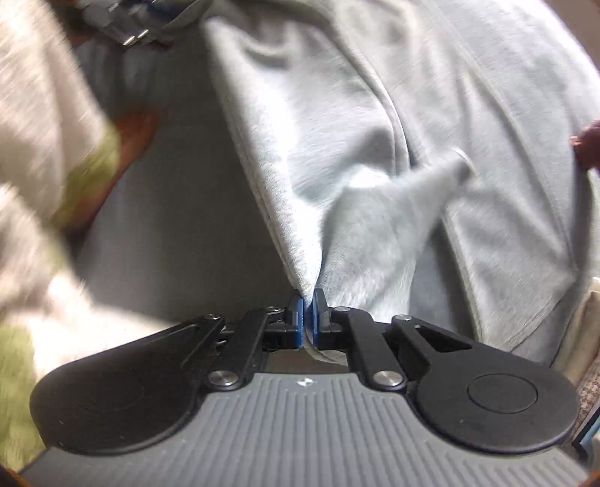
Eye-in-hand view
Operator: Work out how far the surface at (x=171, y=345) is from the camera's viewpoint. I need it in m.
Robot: Roughly 0.074 m.
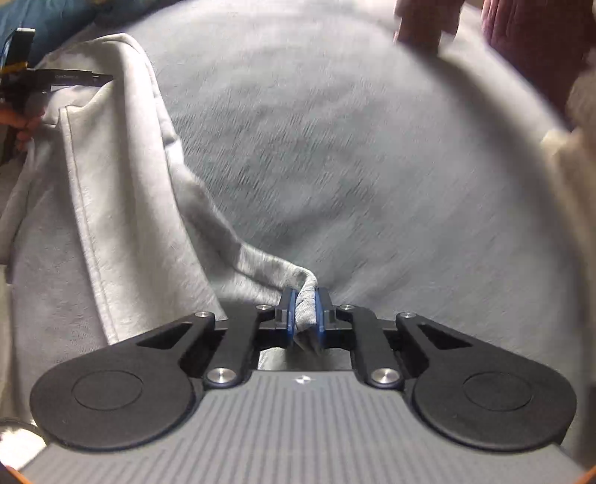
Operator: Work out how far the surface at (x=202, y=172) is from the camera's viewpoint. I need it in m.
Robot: Roughly 0.222 m.
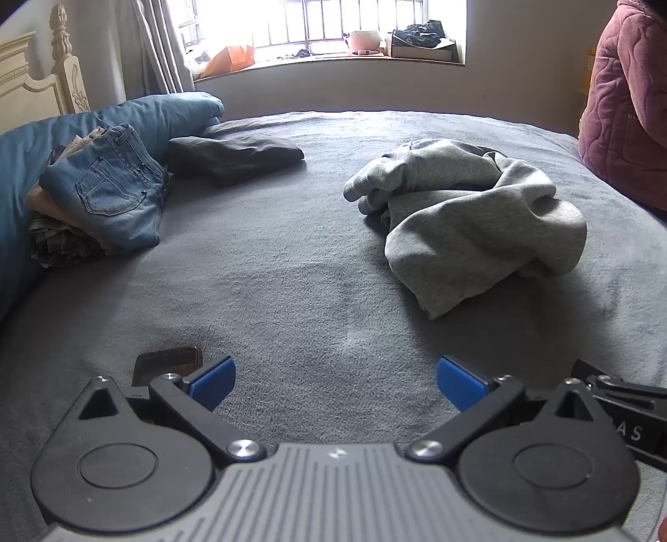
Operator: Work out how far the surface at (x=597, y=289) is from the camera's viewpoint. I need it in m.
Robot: Roughly 0.281 m.
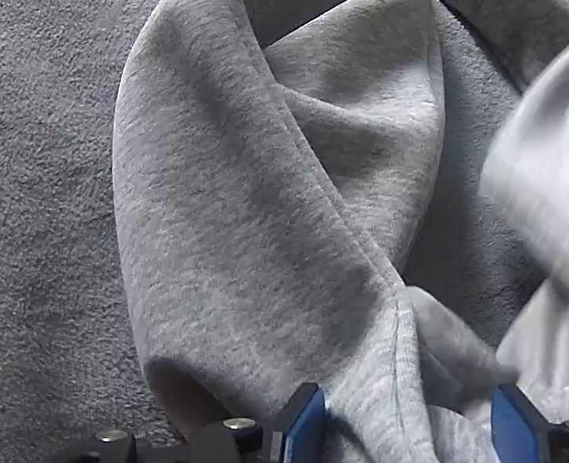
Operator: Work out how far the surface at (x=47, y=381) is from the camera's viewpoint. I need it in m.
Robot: Roughly 0.148 m.
